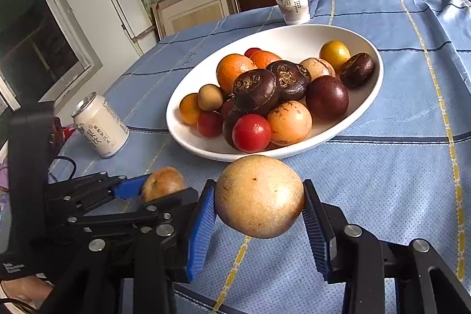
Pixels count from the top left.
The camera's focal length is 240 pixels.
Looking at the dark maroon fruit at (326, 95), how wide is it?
A gripper closing on the dark maroon fruit at (326, 95) needs an opening of about 3.9 centimeters.
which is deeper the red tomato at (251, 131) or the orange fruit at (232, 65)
In this photo, of the red tomato at (251, 131) and the orange fruit at (232, 65), the more distant one is the orange fruit.
